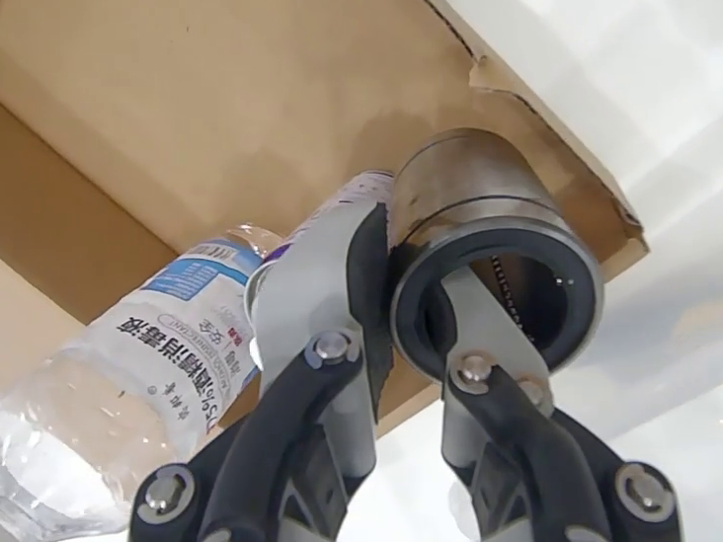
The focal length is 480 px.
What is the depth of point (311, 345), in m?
0.096
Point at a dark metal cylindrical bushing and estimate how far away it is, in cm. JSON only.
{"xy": [470, 202], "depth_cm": 12.2}
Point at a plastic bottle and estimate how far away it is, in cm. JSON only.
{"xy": [127, 398], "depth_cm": 15.4}
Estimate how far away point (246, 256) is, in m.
0.227
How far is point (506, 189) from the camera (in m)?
0.128
